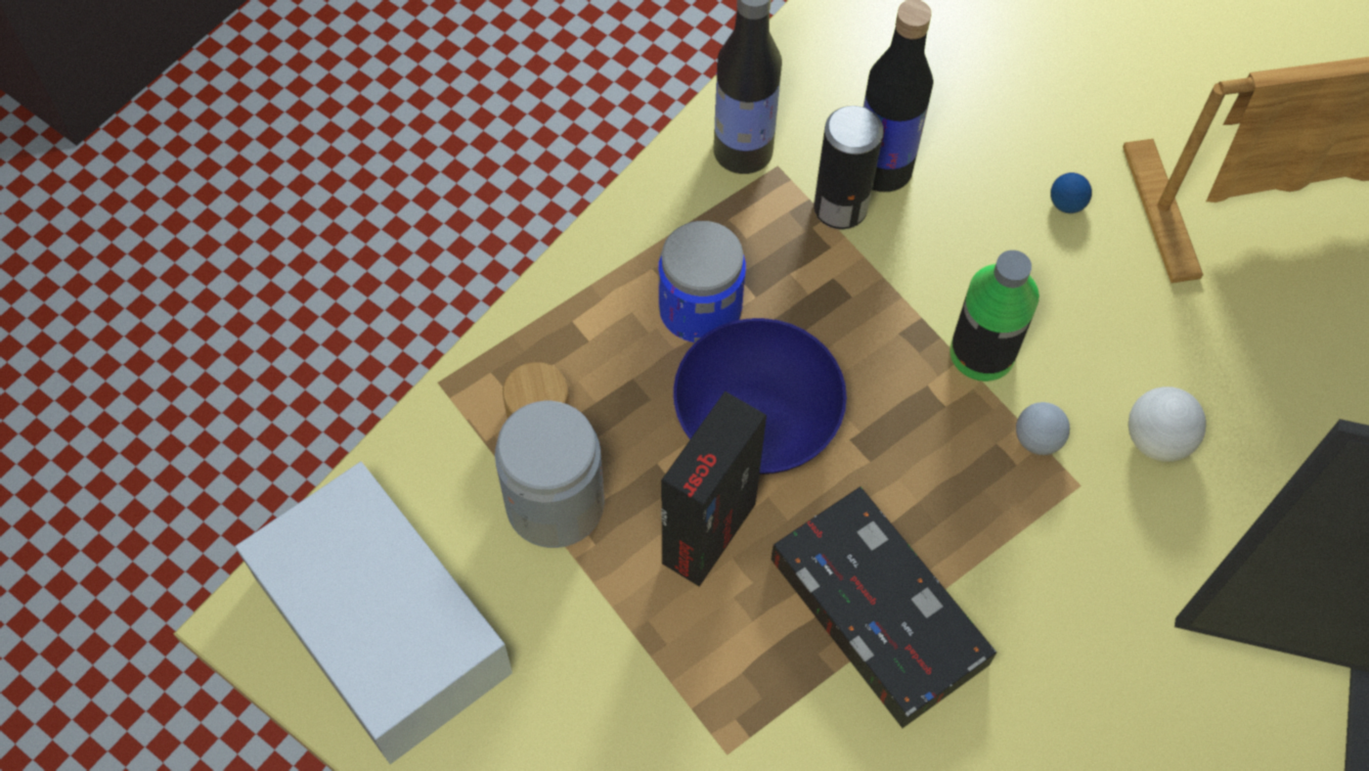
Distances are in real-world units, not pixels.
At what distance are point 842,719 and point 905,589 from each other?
12.0 centimetres

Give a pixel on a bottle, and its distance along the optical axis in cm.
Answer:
(994, 318), 141.5 cm

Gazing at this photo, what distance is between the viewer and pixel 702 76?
2.51 meters

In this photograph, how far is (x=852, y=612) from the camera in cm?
136.8

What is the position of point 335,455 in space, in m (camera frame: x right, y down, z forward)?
(-0.471, 0.094, 2.214)

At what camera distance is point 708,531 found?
4.348ft

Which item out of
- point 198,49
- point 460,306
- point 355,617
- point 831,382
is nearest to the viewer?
point 355,617

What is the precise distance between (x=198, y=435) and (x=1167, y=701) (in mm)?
1377

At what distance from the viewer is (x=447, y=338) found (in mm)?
2299

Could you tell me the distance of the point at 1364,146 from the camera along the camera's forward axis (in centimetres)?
153.1

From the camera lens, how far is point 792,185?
160.9cm

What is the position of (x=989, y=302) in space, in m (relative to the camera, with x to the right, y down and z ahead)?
(0.262, -0.071, 1.412)

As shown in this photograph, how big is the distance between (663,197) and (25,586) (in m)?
1.08

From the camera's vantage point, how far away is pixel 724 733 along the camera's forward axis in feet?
4.45

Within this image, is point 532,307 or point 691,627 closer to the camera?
point 691,627

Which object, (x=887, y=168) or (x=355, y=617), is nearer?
(x=355, y=617)

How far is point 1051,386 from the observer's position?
4.954 feet

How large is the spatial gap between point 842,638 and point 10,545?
1.28 metres
